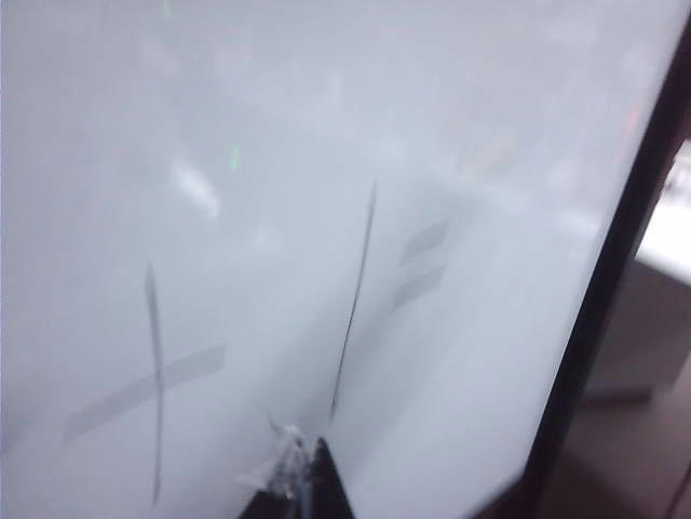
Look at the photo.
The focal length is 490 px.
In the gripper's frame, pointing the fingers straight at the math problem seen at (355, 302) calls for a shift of 8 mm to the right and 61 mm down.
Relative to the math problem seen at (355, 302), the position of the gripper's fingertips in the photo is lower.
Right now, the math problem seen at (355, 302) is 157 mm from the gripper tips.
